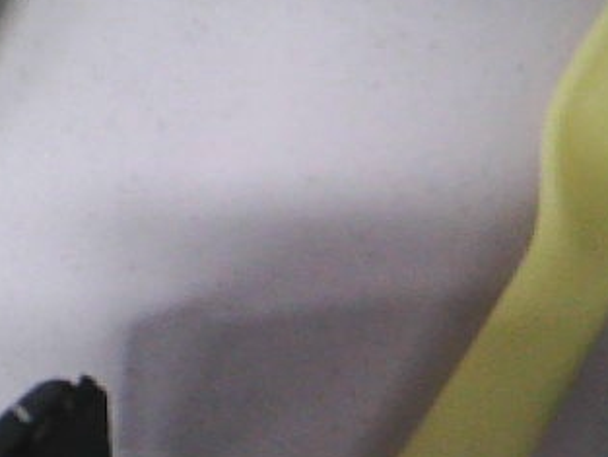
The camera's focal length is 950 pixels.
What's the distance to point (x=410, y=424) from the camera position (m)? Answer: About 0.131 m
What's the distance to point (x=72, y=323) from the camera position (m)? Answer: About 0.138 m
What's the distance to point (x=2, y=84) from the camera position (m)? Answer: About 0.134 m
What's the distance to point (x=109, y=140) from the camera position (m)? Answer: About 0.133 m
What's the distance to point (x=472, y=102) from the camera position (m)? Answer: About 0.124 m
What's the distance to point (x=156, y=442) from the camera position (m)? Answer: About 0.139 m
